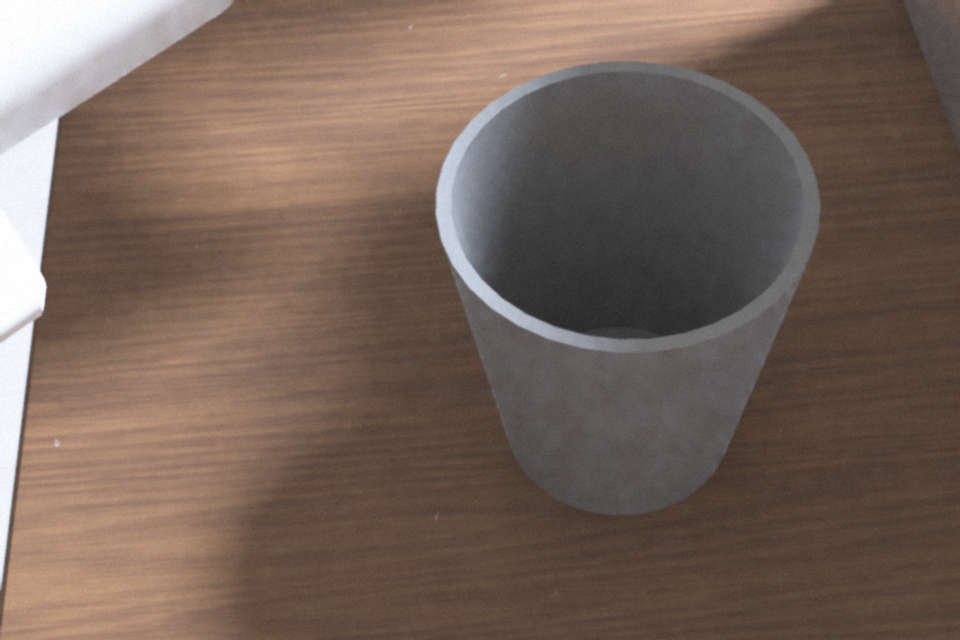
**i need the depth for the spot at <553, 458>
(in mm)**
about 362 millimeters

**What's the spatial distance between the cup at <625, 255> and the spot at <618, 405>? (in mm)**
about 68 millimeters

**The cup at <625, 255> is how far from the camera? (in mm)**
about 389 millimeters

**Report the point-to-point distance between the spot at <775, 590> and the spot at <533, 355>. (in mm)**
about 88 millimeters

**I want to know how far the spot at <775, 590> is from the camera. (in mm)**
about 366 millimeters

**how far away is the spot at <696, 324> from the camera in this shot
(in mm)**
about 392 millimeters

